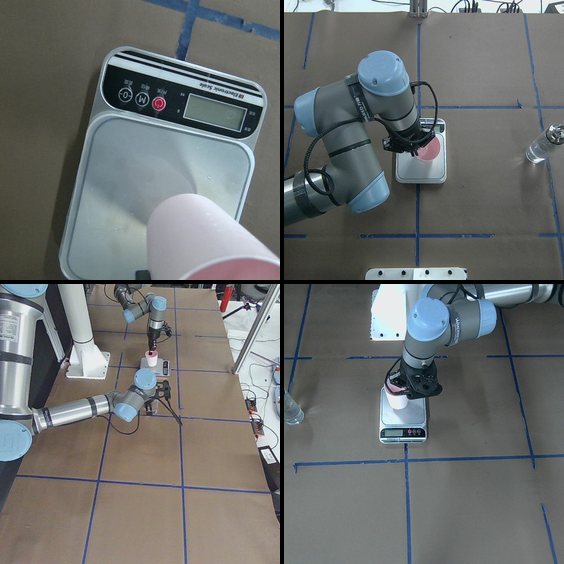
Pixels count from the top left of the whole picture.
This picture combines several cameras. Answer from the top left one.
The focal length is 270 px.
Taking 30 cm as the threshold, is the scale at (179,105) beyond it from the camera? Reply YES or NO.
NO.
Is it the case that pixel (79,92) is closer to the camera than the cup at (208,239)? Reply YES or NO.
NO.
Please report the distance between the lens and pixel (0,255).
25.1 cm.
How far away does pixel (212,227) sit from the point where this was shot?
15.3 cm.
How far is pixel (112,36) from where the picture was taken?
23.6 cm.
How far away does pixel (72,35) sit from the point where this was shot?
23.1 cm.
